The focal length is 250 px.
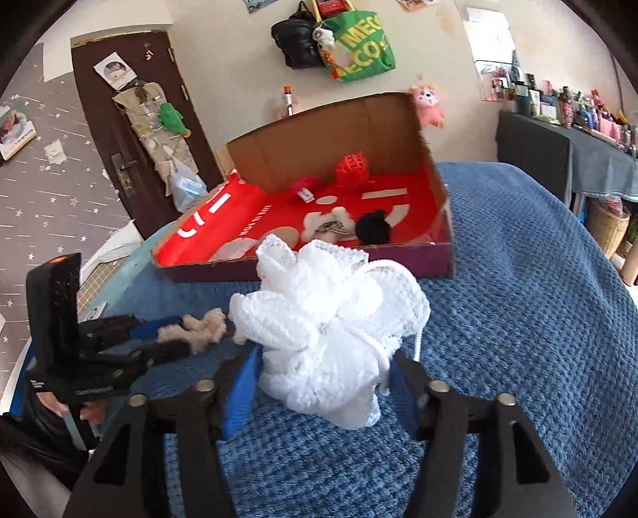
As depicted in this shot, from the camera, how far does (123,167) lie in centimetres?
85.3

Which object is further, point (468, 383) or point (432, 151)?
point (432, 151)

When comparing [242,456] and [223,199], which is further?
[223,199]

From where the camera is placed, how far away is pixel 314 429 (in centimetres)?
12.5

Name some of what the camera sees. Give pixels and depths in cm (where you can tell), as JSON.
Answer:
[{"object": "cardboard box", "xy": [443, 255], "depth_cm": 15.9}, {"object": "white mesh bath pouf", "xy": [330, 326]}]

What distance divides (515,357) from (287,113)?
1.388 metres

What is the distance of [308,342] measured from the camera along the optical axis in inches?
3.86

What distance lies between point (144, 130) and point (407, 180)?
1.390 m

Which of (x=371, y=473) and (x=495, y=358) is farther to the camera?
(x=495, y=358)

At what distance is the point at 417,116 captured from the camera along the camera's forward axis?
0.893ft

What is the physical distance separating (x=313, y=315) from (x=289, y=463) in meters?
0.093

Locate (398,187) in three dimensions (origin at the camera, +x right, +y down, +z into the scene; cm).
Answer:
(11.5, -13.1, 33.0)

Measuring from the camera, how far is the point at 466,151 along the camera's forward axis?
104.9cm

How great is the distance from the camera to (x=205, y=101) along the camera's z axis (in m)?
1.189

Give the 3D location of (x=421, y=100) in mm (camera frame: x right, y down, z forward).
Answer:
(496, -862, 886)

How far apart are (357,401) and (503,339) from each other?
0.108m

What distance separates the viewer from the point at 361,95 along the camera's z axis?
1.010 meters

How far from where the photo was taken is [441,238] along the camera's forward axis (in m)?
0.151
